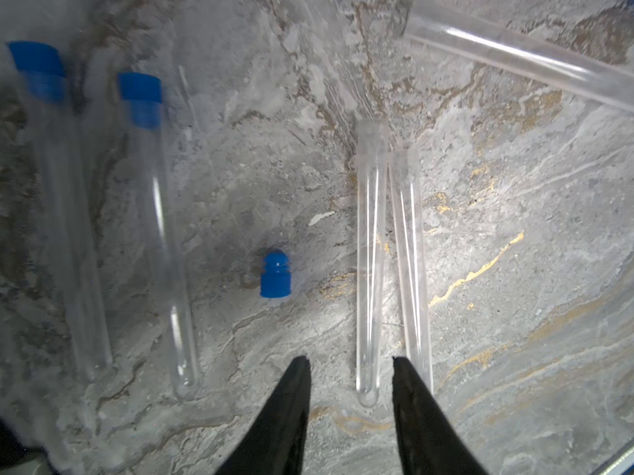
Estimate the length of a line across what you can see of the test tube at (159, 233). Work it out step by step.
Real size ~ 16.9 cm
Opposite edges: (138, 73), (182, 399)
Size in the image = sqrt((182 - 138)**2 + (399 - 73)**2) = 329 px
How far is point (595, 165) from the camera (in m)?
0.145
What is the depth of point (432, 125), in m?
0.140
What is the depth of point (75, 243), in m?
0.145
